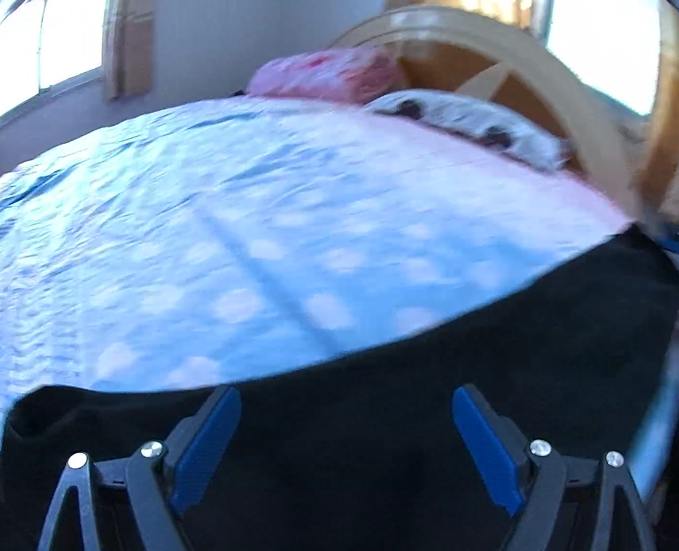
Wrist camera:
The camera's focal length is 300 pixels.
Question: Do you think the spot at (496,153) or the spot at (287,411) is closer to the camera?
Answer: The spot at (287,411)

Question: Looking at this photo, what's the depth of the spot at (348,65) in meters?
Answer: 0.933 meters

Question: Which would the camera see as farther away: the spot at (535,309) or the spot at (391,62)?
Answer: The spot at (391,62)

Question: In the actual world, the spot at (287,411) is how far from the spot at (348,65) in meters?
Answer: 1.202 meters

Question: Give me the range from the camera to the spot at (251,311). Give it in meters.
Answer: 0.177 meters

